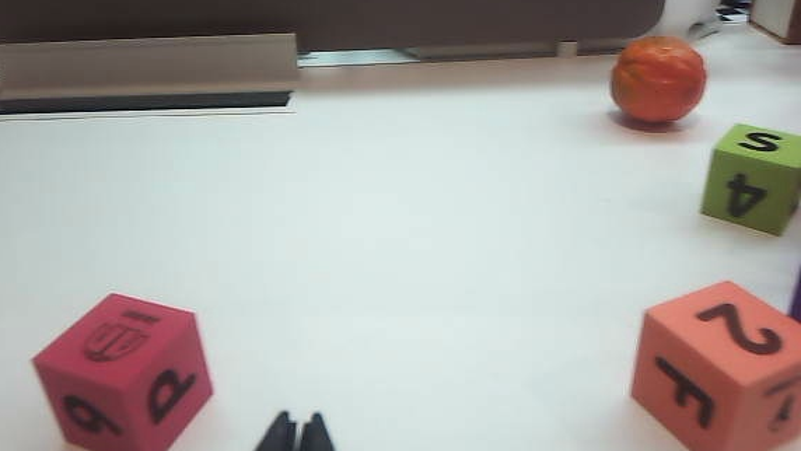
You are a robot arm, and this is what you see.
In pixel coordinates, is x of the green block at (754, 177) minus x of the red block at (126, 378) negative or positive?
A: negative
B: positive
B
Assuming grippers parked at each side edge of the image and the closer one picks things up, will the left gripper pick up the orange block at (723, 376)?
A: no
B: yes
A
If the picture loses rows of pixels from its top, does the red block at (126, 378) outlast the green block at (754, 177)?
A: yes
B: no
A
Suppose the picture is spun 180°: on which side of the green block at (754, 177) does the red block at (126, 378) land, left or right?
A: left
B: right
B
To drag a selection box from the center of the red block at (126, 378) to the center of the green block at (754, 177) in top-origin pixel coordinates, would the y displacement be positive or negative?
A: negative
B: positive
A
